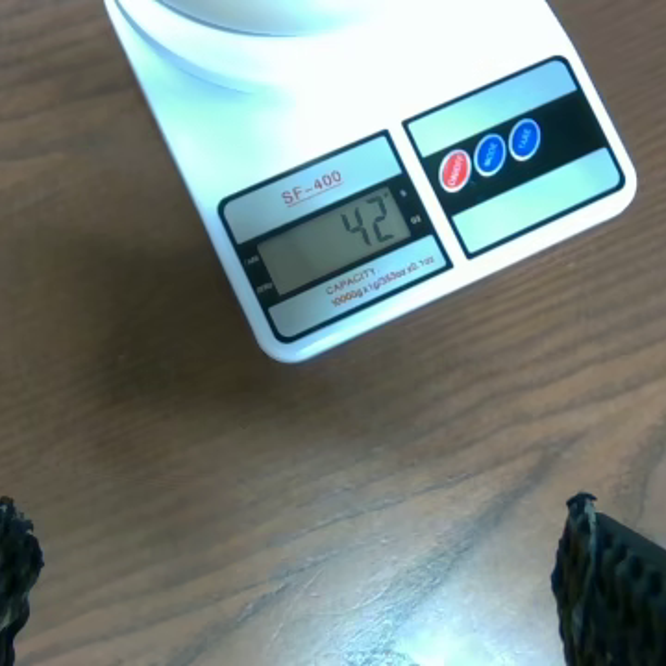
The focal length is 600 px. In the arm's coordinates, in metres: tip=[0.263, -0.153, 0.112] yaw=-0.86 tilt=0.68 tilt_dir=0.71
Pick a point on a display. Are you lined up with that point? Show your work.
Display: pixel (356, 230)
Going straight down, the gripper lands at: (296, 504)
Error right in the image ≈ 0.019 m
Error up in the image ≈ 0.094 m
Image right, in the arm's axes = (cos(yaw), sin(yaw)) = (cos(-0.86), sin(-0.86)) = (0.652, -0.758)
Image up, in the arm's axes = (-sin(yaw), cos(yaw)) = (0.758, 0.652)
Move = error right * image right + error up * image up = 0.019 * (0.652, -0.758) + 0.094 * (0.758, 0.652) = (0.084, 0.047) m
Goal = tip + move = (0.263, -0.153) + (0.084, 0.047) = (0.347, -0.106) m
Distance to move = sqrt(0.084^2 + 0.047^2) = 0.096 m
Lined up (within 0.02 m)? 0.096 >= 0.02, so no
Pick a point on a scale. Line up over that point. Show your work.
Scale: pixel (393, 139)
Going straight down, the gripper lands at: (296, 504)
Error right in the image ≈ 0.032 m
Error up in the image ≈ 0.128 m
Image right, in the arm's axes = (cos(yaw), sin(yaw)) = (cos(-0.86), sin(-0.86)) = (0.652, -0.758)
Image up, in the arm's axes = (-sin(yaw), cos(yaw)) = (0.758, 0.652)
Move = error right * image right + error up * image up = 0.032 * (0.652, -0.758) + 0.128 * (0.758, 0.652) = (0.118, 0.059) m
Goal = tip + move = (0.263, -0.153) + (0.118, 0.059) = (0.381, -0.094) m
Distance to move = sqrt(0.118^2 + 0.059^2) = 0.132 m
Lined up already (within 0.02 m)? 0.132 >= 0.02, so no
